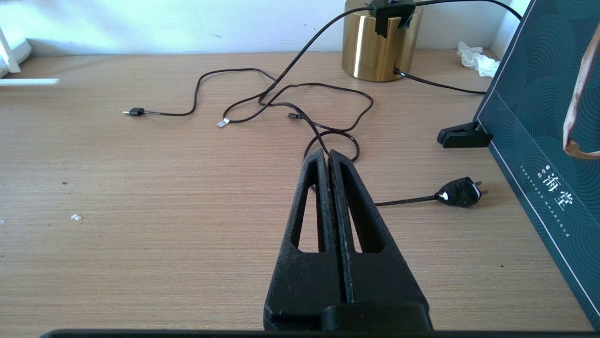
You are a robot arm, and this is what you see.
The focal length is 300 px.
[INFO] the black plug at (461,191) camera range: 0.332 m.
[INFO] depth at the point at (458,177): 0.367 m.
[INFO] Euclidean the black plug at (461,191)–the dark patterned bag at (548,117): 0.107 m.
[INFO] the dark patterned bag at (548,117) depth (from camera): 0.296 m.
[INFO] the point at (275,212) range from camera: 0.334 m.
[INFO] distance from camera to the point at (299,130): 0.426 m.
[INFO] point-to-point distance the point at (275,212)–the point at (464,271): 0.195 m.
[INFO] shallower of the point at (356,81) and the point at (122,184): The point at (122,184).
